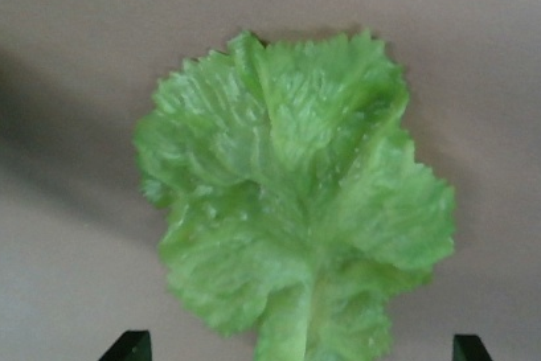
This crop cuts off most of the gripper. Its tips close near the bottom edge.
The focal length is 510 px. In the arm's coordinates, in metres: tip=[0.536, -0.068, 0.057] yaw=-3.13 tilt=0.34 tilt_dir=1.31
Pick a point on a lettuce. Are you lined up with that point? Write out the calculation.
Lettuce: at (306, 217)
Where the gripper would land: (319, 276)
Error right in the picture ≈ -0.005 m
Error up in the picture ≈ 0.025 m
Picture right, in the arm's axes = (cos(yaw), sin(yaw)) = (cos(-3.13), sin(-3.13)) = (-1.000, -0.012)
Picture up, in the arm's axes = (-sin(yaw), cos(yaw)) = (0.012, -1.000)
Move = error right * picture right + error up * picture up = -0.005 * (-1.000, -0.012) + 0.025 * (0.012, -1.000) = (0.005, -0.025) m
Goal = tip + move = (0.536, -0.068) + (0.005, -0.025) = (0.541, -0.093) m
Length of the move = sqrt(0.005^2 + (-0.025)^2) = 0.025 m
Lined up (within 0.02 m)? 0.025 >= 0.02, so no
